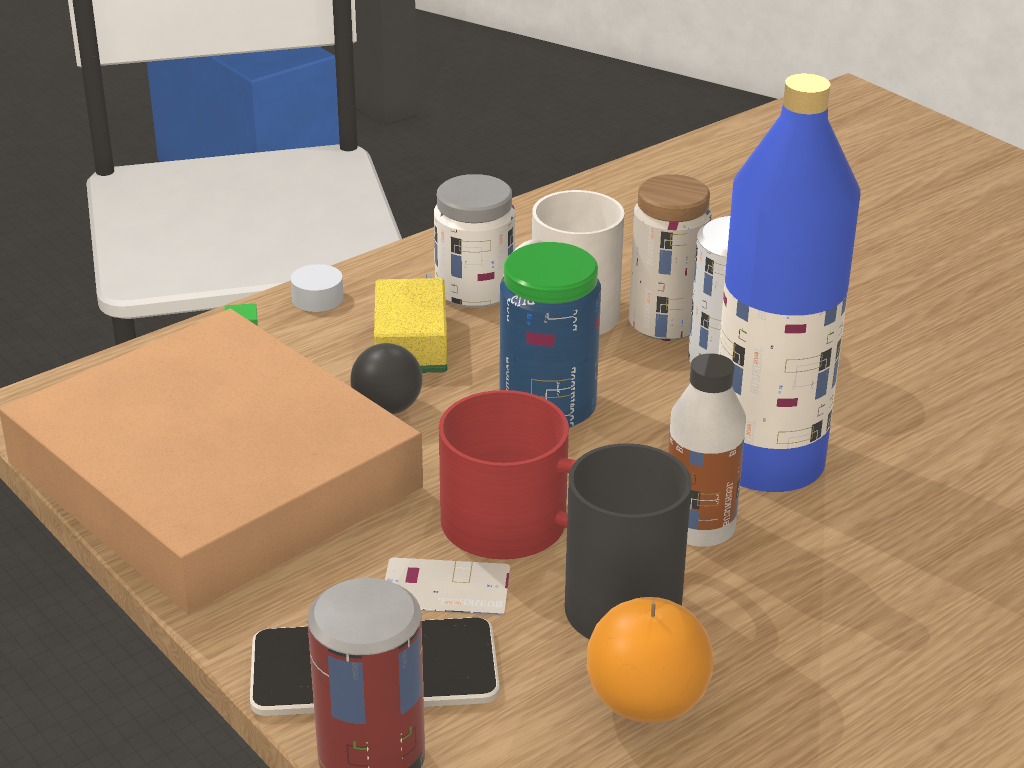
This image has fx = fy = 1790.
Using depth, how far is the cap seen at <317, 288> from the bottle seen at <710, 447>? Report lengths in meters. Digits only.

0.45

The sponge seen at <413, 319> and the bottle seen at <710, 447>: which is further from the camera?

sponge

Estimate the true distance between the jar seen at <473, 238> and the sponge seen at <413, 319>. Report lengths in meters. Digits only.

0.09

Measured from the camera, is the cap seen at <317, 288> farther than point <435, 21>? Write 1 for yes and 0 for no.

0

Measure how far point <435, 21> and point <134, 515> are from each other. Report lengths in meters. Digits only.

3.37

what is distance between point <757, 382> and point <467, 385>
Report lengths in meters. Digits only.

0.27

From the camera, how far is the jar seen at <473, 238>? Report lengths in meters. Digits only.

1.51

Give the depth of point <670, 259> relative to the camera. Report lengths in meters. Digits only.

1.46

